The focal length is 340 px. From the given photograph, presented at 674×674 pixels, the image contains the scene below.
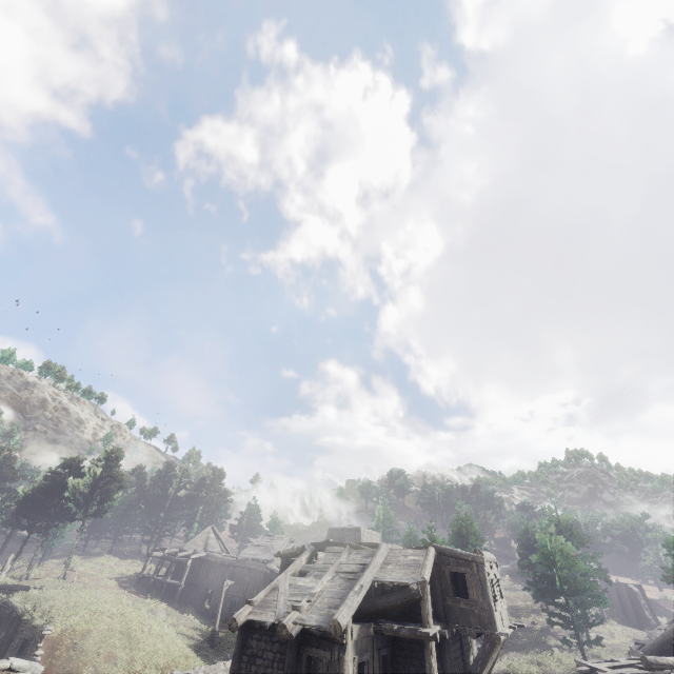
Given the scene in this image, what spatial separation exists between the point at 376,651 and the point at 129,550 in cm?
6893

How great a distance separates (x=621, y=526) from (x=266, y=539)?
75.4m

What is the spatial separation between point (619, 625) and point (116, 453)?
62427 mm

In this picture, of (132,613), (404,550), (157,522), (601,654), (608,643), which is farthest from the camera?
(157,522)

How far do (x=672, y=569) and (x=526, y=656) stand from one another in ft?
52.5

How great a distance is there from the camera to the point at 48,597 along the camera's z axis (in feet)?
75.4

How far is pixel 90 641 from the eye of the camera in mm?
20500

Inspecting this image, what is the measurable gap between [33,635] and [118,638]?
462 centimetres

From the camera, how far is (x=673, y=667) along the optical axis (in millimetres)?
14516

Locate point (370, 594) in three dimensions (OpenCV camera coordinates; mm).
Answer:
(1890, 14672, 19203)

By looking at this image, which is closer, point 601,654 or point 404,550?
point 404,550

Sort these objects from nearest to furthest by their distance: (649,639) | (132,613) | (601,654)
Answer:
1. (649,639)
2. (132,613)
3. (601,654)

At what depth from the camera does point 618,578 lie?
74.6 meters

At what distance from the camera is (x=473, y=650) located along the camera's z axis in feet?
58.2

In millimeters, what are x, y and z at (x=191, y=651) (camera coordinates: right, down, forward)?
(-10895, 23481, 25172)

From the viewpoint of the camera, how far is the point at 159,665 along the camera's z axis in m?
22.4

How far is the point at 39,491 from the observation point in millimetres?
38406

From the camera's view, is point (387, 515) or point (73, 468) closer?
point (73, 468)

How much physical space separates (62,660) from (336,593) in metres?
17.9

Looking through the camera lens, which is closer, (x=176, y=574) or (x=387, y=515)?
(x=176, y=574)

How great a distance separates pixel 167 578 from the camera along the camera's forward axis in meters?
39.5

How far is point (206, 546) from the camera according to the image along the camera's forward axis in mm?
47875

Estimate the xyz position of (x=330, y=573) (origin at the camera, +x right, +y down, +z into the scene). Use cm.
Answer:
(-33, 1142, 1628)
